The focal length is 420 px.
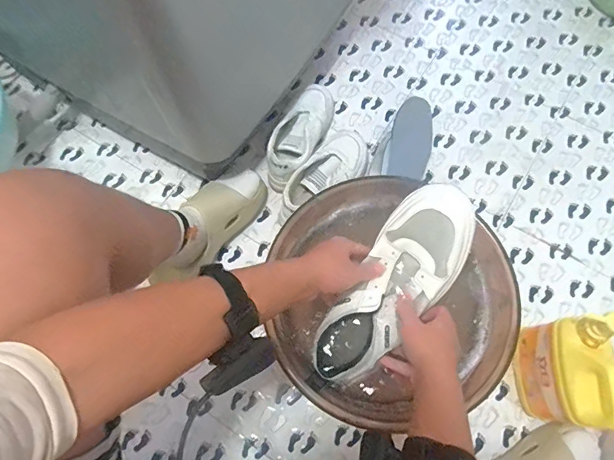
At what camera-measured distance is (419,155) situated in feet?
2.856

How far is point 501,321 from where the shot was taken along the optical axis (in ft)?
1.787

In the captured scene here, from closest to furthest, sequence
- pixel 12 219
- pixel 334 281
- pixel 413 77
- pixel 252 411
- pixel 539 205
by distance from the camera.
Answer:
1. pixel 12 219
2. pixel 334 281
3. pixel 252 411
4. pixel 539 205
5. pixel 413 77

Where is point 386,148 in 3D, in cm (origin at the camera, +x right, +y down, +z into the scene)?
(16.1, -16.6, 85.3)

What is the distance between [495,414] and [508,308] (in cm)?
28.0

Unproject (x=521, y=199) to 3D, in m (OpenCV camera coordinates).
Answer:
(0.430, -0.062, 0.838)

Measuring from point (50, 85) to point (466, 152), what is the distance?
848 millimetres

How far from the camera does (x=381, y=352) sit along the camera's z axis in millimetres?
524

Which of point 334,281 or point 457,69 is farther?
point 457,69

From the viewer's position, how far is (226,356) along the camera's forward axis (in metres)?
0.389

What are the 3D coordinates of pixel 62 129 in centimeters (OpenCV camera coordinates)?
(-52.4, -21.5, 90.8)

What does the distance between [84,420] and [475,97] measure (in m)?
0.915

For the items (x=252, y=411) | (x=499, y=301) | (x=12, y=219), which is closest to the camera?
(x=12, y=219)

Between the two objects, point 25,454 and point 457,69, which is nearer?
point 25,454

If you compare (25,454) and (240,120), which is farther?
(240,120)

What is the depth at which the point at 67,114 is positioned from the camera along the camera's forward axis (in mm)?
905

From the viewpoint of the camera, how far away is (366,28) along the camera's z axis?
38.68 inches

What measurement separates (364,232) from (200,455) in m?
0.456

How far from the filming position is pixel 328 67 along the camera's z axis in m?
0.947

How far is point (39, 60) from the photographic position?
3.349 feet

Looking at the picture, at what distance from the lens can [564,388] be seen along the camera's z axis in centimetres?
57.2

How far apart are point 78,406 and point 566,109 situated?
3.305 ft

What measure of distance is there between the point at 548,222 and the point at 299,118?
1.738 feet
